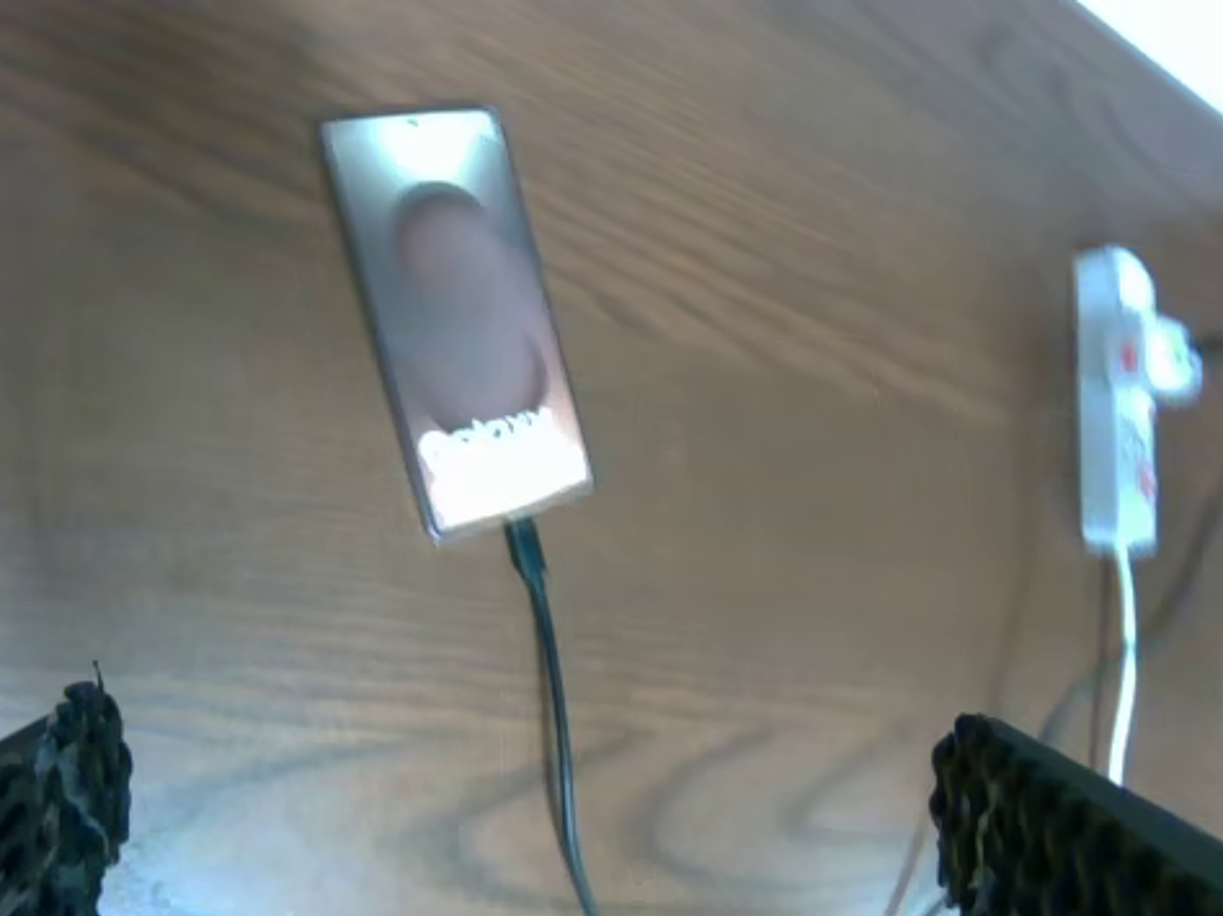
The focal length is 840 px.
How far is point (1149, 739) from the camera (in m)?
0.601
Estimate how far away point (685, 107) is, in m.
0.413
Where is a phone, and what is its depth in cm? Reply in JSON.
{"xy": [424, 181], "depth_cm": 32.6}
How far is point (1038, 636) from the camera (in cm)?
53.7
